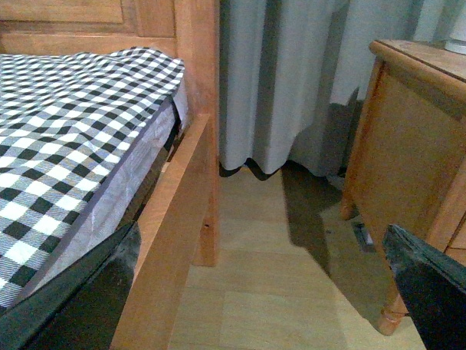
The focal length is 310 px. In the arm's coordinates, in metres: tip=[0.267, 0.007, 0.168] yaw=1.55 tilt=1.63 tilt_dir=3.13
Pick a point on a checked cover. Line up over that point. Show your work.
Checked cover: pixel (58, 143)
Going straight down, the gripper lands: below the image
Offset right in the image ≈ -0.142 m
Offset up in the image ≈ 0.134 m
Image right, in the arm's axes = (cos(yaw), sin(yaw)) = (cos(1.55), sin(1.55)) = (0.021, 1.000)
Image up, in the arm's axes = (-sin(yaw), cos(yaw)) = (-1.000, 0.021)
Move = offset right × image right + offset up × image up = -0.142 × (0.021, 1.000) + 0.134 × (-1.000, 0.021) = (-0.137, -0.139) m
Goal = tip + move = (0.267, 0.007) + (-0.137, -0.139) = (0.130, -0.132) m
Distance to move = √((-0.137)² + (-0.139)²) = 0.195 m
Lined up before the move (within 0.02 m)? 0.195 ≥ 0.02, so no
